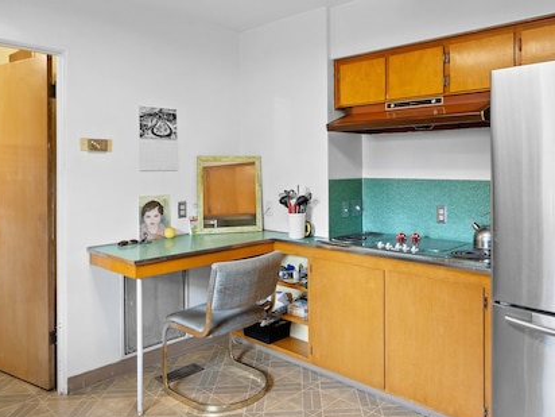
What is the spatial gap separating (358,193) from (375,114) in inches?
26.8

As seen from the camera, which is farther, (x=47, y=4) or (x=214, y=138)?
(x=214, y=138)

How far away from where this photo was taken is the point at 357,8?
3356 mm

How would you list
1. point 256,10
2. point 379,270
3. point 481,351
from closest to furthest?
1. point 481,351
2. point 379,270
3. point 256,10

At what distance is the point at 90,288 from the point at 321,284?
1.55 metres

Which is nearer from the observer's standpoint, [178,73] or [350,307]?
[350,307]

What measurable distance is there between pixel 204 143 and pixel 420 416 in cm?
249

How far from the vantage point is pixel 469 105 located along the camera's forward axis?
2.85 meters

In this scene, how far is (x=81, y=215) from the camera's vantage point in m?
3.18

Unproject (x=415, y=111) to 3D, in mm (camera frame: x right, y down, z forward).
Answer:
(916, -647, 3108)

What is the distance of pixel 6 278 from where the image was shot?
3.45 m

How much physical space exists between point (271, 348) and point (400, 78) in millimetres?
2192

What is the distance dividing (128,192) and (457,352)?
2364mm

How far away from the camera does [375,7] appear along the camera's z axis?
10.7 feet

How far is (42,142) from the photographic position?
10.2 feet

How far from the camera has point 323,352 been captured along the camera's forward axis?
3.33m

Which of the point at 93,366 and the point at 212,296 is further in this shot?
the point at 93,366

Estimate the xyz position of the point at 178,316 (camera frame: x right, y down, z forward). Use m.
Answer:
(-0.62, 0.66, 3.05)

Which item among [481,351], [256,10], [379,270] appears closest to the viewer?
[481,351]

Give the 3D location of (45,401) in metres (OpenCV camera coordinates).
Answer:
(-1.43, 1.18, 3.07)

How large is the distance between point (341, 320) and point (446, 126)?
144 cm

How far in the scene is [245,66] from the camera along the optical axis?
4.12m

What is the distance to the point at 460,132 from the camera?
321 centimetres
